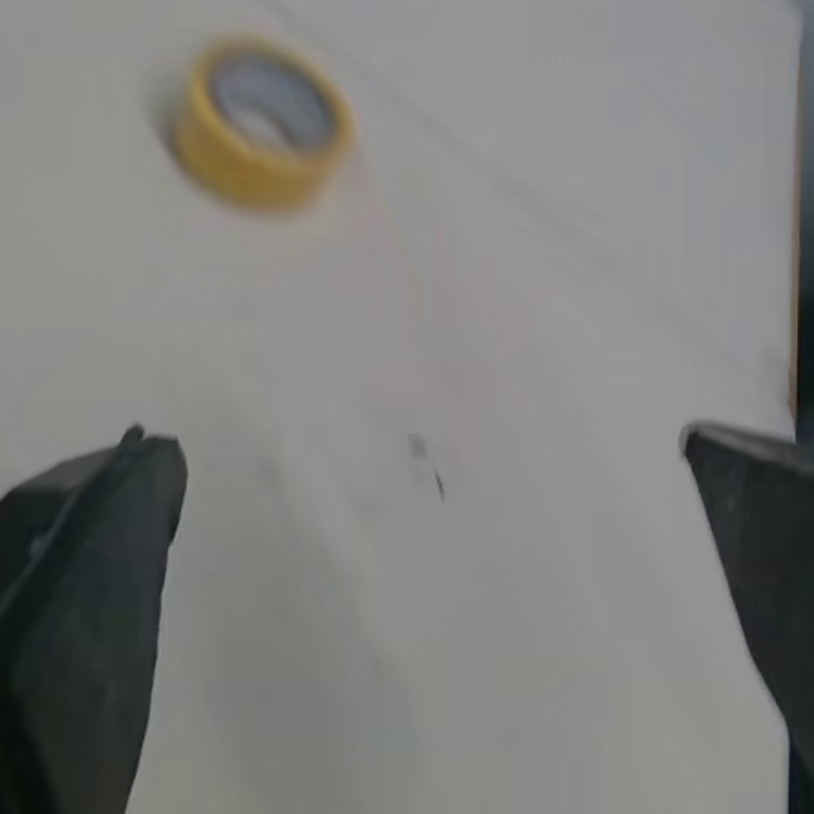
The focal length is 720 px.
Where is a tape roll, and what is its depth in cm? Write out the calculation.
Pixel: (264, 127)
Edge pixels: (190, 80), (330, 173)
Apparent span = √((330 − 190)² + (173 − 80)²) = 168 px
Physical span ≈ 4.5 cm
Distance from the camera = focal length × physical span ÷ apparent span = 720 × 4.5 ÷ 168 = 19.3 cm
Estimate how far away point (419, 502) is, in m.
0.18
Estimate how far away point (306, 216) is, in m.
0.21
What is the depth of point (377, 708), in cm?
14.3
